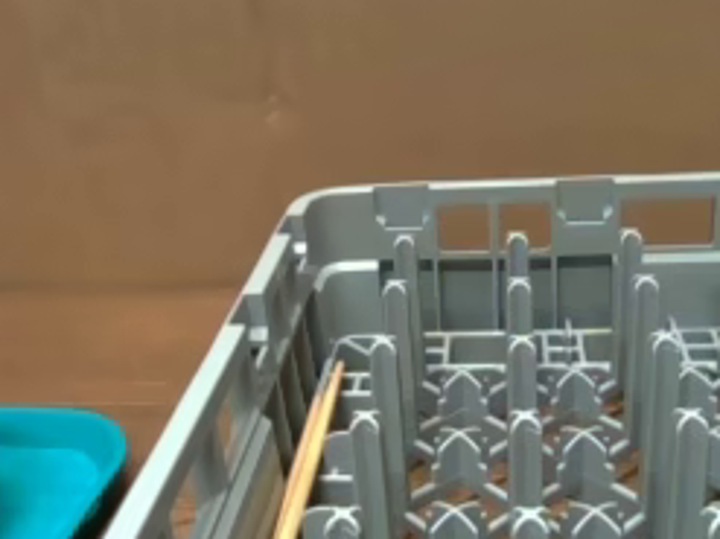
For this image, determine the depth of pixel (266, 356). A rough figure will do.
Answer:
roughly 388 mm
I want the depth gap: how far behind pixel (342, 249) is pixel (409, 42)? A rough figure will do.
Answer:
roughly 79 mm
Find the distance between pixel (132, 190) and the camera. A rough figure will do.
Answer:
roughly 639 mm
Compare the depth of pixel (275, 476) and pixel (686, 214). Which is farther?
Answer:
pixel (686, 214)
